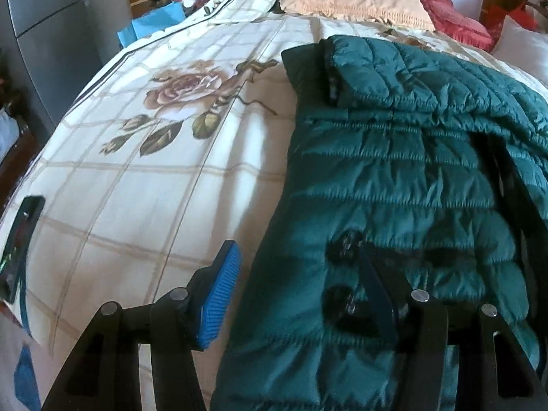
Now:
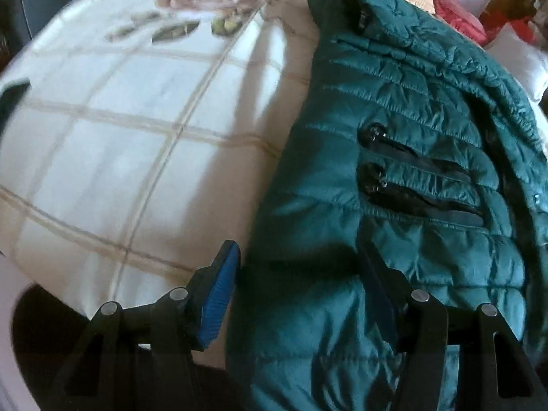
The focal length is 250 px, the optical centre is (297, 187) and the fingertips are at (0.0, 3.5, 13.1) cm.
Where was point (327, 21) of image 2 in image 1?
[300, 97]
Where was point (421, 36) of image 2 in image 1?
[407, 84]
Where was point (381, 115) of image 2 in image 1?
[358, 214]
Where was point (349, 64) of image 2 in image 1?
[323, 152]
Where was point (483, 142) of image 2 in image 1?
[496, 197]
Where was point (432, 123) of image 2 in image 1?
[427, 199]
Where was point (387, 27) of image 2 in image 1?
[361, 91]
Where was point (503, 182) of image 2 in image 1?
[521, 243]
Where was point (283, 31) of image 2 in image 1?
[262, 117]
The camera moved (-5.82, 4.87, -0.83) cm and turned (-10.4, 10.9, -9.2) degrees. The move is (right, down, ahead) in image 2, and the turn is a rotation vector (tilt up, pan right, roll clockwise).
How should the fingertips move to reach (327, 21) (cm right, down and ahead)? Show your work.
In image 1: (300, 97)
Lens distortion: too large to triangulate
Depth ≈ 24.4 cm
Right of the camera ≈ 3.5 cm
Down from the camera ≈ -19.4 cm
From the fingertips = (right, down, depth) - fingertips = (3.5, -19.4, 24.4) - (0.0, 3.5, 13.1) = (3.5, -22.9, 11.3) cm
If I closed now, would that point be between the fingertips? no
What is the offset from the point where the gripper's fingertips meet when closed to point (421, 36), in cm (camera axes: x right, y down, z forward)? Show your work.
In image 1: (407, 84)
Lens distortion: too large to triangulate
Depth ≈ 22.3 cm
Right of the camera ≈ 14.3 cm
Down from the camera ≈ -17.4 cm
From the fingertips = (right, down, depth) - fingertips = (14.3, -17.4, 22.3) - (0.0, 3.5, 13.1) = (14.3, -20.9, 9.2) cm
If I closed now, would that point be between the fingertips? no
